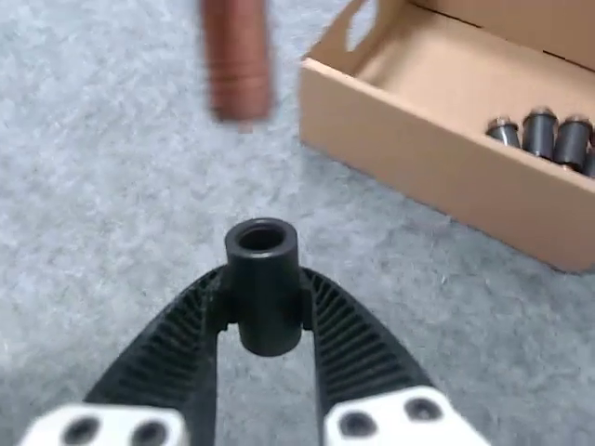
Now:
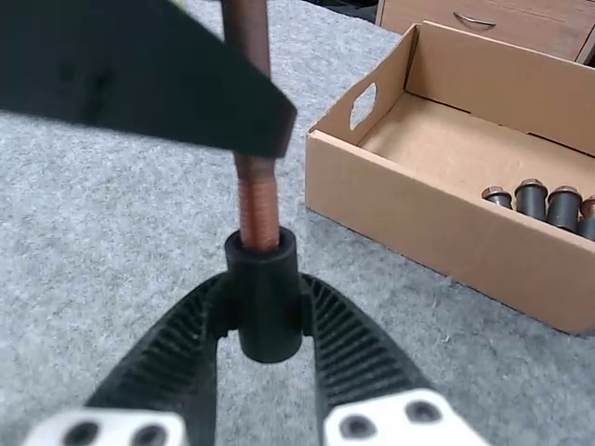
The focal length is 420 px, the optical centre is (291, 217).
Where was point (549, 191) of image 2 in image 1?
[560, 122]
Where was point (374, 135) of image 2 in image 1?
[374, 55]
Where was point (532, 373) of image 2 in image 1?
[525, 312]
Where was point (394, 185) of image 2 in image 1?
[395, 122]
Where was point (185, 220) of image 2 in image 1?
[172, 158]
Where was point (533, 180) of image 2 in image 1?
[543, 108]
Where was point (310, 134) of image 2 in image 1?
[303, 63]
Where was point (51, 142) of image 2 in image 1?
[22, 73]
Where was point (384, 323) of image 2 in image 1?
[381, 265]
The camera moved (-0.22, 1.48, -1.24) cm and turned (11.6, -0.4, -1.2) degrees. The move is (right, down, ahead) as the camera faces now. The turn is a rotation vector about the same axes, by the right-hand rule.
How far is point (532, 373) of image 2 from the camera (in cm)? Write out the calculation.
Match in image 1: (525, 312)
Lens distortion: small
With the camera's turn undone = (525, 312) rotated by (-11.6, 0.4, 1.2) degrees = (543, 413)
Parallax in y = 413 - 373 = 40 px
Pixels from centre = 413 - 217 = 196 px
Depth = (focal length * move down - pixels from centre * move ahead) / parallax = (420 * 1.48 - 196 * (-1.24)) / 40 = (621.6 - (-243.04)) / 40 = 864.64 / 40 = 21.6 cm
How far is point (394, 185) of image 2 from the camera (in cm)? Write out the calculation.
Match in image 1: (395, 122)
Lens distortion: small
With the camera's turn undone = (395, 122) rotated by (-11.6, 0.4, 1.2) degrees = (397, 211)
Parallax in y = 211 - 185 = 26 px
Pixels from centre = 211 - 217 = -6 px
Depth = (focal length * move down - pixels from centre * move ahead) / parallax = (420 * 1.48 - (-6) * (-1.24)) / 26 = (621.6 - 7.44) / 26 = 614.16 / 26 = 23.6 cm
